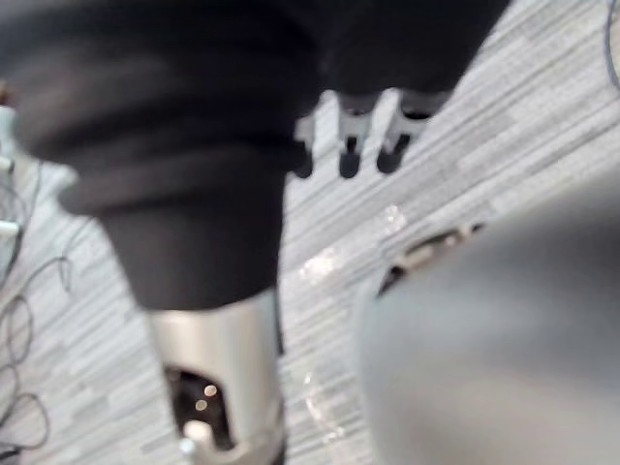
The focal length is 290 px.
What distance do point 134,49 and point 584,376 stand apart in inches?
5.67

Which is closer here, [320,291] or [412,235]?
[412,235]

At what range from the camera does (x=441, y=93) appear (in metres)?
0.086

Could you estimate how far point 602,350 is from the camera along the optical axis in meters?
0.093

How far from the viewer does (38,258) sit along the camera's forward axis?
1205 millimetres

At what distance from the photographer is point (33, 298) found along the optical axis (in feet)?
3.845

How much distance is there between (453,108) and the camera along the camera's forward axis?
0.516m

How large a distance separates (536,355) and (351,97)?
4.45 inches

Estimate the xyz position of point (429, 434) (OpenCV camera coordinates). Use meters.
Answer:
(0.063, 0.094, 0.143)

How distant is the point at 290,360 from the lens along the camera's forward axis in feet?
1.947

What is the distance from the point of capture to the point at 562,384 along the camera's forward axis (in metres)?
0.098

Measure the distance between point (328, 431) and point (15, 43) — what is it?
2.057 feet

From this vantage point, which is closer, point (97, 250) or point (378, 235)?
point (378, 235)

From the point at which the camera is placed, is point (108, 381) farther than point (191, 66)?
Yes

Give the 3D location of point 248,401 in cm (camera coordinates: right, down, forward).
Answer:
(-0.9, 2.7, 5.1)

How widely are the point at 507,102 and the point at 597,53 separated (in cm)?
13.6

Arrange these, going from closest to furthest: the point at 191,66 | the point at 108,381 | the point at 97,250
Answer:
the point at 191,66 < the point at 108,381 < the point at 97,250

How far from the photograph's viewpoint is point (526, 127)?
46.2cm

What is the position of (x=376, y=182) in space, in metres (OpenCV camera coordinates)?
(0.143, -0.118, 0.563)

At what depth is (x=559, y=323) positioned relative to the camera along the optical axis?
0.349 ft

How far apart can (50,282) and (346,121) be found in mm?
1414

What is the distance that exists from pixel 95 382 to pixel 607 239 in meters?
1.157

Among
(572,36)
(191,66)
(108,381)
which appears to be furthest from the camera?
(108,381)
